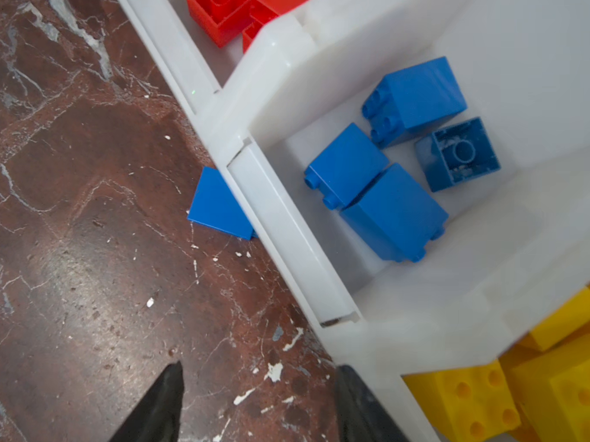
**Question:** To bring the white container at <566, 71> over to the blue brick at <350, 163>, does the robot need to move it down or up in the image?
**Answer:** down

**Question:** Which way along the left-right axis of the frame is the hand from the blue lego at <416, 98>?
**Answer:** left

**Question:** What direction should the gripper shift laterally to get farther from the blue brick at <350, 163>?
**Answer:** left

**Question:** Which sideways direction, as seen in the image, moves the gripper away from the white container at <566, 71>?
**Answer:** left

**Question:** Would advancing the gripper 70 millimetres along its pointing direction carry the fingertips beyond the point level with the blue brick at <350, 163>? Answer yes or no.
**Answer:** no

